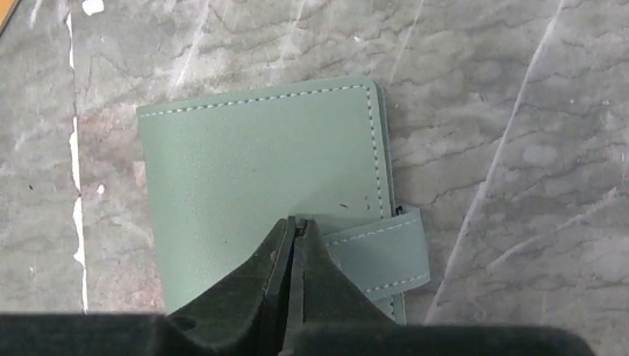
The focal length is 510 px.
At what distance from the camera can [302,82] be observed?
0.496ft

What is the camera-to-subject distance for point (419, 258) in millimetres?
155

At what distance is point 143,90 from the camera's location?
0.527 ft

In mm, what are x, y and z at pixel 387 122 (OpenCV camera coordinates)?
(23, -17, 158)

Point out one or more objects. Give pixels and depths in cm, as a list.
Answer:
- grey-green card holder [261, 172]: 15.3 cm

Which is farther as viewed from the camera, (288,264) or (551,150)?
(551,150)

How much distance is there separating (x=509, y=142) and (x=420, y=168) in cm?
2.9

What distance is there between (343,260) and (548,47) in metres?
0.090

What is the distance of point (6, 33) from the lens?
16.1cm

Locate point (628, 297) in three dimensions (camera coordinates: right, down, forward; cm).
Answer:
(10.1, 3.8, 16.1)

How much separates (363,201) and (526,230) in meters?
0.054

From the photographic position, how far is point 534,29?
0.499 ft

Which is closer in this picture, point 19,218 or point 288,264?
point 288,264

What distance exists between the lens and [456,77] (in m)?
0.155

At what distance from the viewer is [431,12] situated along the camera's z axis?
153 millimetres

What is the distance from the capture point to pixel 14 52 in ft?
0.530
